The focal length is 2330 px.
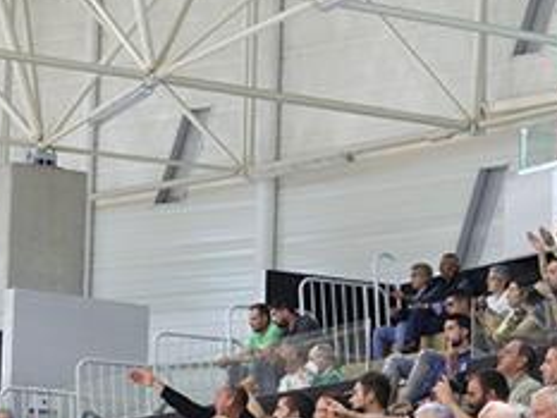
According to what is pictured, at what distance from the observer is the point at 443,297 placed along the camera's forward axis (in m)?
19.6

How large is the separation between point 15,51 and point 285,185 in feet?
16.7

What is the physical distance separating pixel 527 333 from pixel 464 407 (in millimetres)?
3197

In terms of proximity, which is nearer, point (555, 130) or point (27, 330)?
point (555, 130)

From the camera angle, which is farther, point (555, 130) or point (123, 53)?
point (123, 53)

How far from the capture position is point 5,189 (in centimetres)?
3024

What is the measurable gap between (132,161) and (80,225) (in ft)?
7.99

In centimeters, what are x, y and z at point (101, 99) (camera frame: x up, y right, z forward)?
(155, -249, 3336)

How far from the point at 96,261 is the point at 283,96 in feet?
18.2

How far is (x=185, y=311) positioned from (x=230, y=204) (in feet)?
5.26

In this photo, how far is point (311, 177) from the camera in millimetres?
31374

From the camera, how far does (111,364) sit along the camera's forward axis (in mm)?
25800

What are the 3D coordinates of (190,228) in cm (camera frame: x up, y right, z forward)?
(-27, -122, 3245)

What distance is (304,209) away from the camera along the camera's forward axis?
3132cm

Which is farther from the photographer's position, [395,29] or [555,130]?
[395,29]

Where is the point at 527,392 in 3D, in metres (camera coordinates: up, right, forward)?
(-1.01, 1.36, 12.76)

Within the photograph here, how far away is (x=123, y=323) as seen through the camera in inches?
1129

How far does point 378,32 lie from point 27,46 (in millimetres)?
4812

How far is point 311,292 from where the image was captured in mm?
26239

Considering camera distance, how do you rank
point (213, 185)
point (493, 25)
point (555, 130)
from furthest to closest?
1. point (213, 185)
2. point (493, 25)
3. point (555, 130)

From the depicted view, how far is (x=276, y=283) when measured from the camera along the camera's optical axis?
1045 inches

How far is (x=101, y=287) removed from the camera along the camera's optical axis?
1310 inches

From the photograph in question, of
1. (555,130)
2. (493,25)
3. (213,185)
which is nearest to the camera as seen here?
(555,130)
